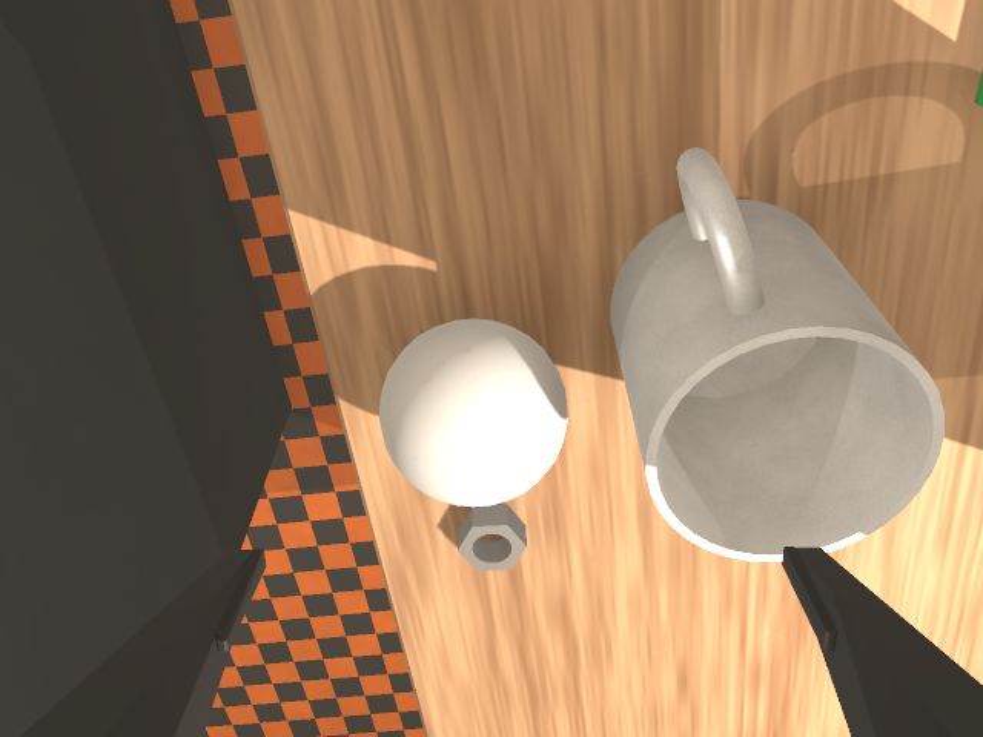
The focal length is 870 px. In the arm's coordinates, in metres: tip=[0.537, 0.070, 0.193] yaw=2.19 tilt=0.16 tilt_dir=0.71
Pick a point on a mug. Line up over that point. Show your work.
Mug: pixel (776, 406)
Going straight down, the gripper lands at: (510, 220)
Error right in the picture ~ 0.098 m
Error up in the picture ~ -0.069 m
Picture right, in the arm's axes = (cos(yaw), sin(yaw)) = (cos(2.19), sin(2.19)) = (-0.580, 0.814)
Picture up, in the arm's axes = (-sin(yaw), cos(yaw)) = (-0.814, -0.580)
Move = error right * picture right + error up * picture up = 0.098 * (-0.580, 0.814) + (-0.069) * (-0.814, -0.580) = (-0.001, 0.120) m
New position = tip + move = (0.537, 0.070) + (-0.001, 0.120) = (0.536, 0.190) m
Length of the move = sqrt((-0.001)**2 + 0.120**2) = 0.120 m
Lined up to begin with (within 0.02 m)? 0.120 >= 0.02, so no
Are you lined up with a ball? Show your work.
Ball: pixel (473, 412)
Going straight down, the gripper lands at: (510, 220)
Error right in the picture ~ -0.013 m
Error up in the picture ~ -0.040 m
Picture right, in the arm's axes = (cos(yaw), sin(yaw)) = (cos(2.19), sin(2.19)) = (-0.580, 0.814)
Picture up, in the arm's axes = (-sin(yaw), cos(yaw)) = (-0.814, -0.580)
Move = error right * picture right + error up * picture up = -0.013 * (-0.580, 0.814) + (-0.040) * (-0.814, -0.580) = (0.040, 0.013) m
New position = tip + move = (0.537, 0.070) + (0.040, 0.013) = (0.577, 0.083) m
Length of the move = sqrt(0.040**2 + 0.013**2) = 0.042 m
Lined up (within 0.02 m)? 0.042 >= 0.02, so no
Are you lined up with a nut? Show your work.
Nut: pixel (492, 550)
Going straight down, the gripper lands at: (510, 220)
Error right in the picture ~ -0.011 m
Error up in the picture ~ -0.151 m
Picture right, in the arm's axes = (cos(yaw), sin(yaw)) = (cos(2.19), sin(2.19)) = (-0.580, 0.814)
Picture up, in the arm's axes = (-sin(yaw), cos(yaw)) = (-0.814, -0.580)
Move = error right * picture right + error up * picture up = -0.011 * (-0.580, 0.814) + (-0.151) * (-0.814, -0.580) = (0.129, 0.079) m
New position = tip + move = (0.537, 0.070) + (0.129, 0.079) = (0.666, 0.149) m
Length of the move = sqrt(0.129**2 + 0.079**2) = 0.151 m
Lined up (within 0.02 m)? 0.151 >= 0.02, so no
